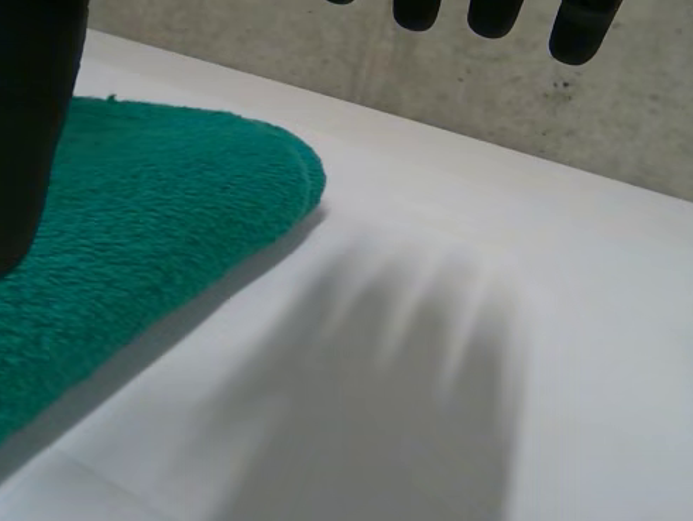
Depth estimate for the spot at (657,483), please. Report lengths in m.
0.197

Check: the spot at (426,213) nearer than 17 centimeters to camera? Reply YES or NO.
NO.

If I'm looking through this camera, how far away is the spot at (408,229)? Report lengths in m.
0.329

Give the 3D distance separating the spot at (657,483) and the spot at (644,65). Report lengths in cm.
46.1

